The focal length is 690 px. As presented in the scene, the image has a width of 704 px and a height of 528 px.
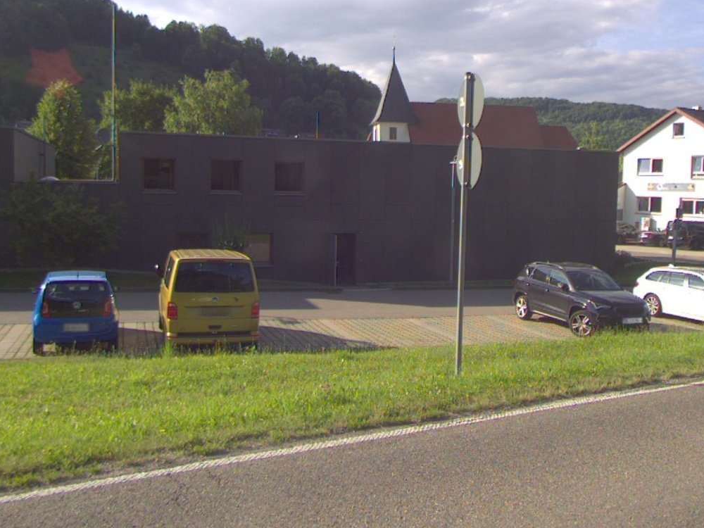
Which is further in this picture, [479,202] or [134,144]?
[479,202]

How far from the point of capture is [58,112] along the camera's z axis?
49.9 meters

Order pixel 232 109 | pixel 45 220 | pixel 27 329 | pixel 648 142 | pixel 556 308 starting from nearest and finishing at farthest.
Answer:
pixel 27 329
pixel 556 308
pixel 45 220
pixel 648 142
pixel 232 109

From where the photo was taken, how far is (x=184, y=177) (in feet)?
85.9

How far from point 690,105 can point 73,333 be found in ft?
176

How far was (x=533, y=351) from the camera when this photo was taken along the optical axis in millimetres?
10004

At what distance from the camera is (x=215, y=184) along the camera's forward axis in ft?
99.5

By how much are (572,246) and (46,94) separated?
130 feet

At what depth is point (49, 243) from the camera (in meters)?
23.2

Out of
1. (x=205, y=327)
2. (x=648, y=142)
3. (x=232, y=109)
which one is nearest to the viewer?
(x=205, y=327)

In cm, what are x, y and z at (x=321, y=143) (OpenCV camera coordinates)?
(-124, -470, 2775)

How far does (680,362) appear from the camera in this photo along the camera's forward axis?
7.54 meters

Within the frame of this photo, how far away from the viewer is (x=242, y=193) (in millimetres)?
26997

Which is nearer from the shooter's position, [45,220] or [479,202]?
[45,220]

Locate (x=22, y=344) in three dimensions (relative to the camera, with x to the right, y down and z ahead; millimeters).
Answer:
(-6536, 1533, 13744)

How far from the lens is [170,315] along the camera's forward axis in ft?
42.9

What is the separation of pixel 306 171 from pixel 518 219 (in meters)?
9.98

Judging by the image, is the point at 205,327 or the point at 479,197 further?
the point at 479,197

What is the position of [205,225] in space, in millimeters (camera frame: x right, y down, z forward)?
(-5667, -1443, 26640)

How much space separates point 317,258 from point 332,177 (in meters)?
3.24

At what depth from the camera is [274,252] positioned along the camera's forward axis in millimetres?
27672

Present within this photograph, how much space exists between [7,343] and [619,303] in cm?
1375

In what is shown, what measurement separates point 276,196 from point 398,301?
8.26 meters
